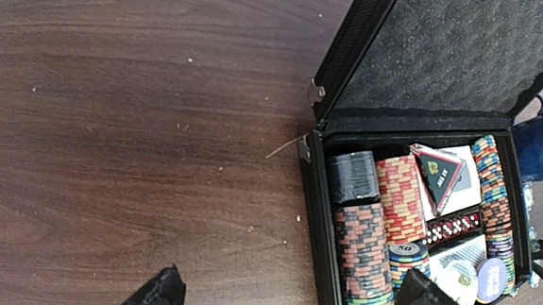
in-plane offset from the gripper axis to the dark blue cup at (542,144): Right: 0.31 m, then down: 0.06 m.
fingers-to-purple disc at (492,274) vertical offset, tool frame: Down: 0.16 m.
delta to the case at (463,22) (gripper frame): Right: 0.12 m, then up: 0.07 m, then forward: 0.15 m.
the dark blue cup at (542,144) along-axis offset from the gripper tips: 0.21 m.
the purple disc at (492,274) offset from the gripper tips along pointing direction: 0.11 m.
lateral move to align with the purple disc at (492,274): Right: 0.21 m.
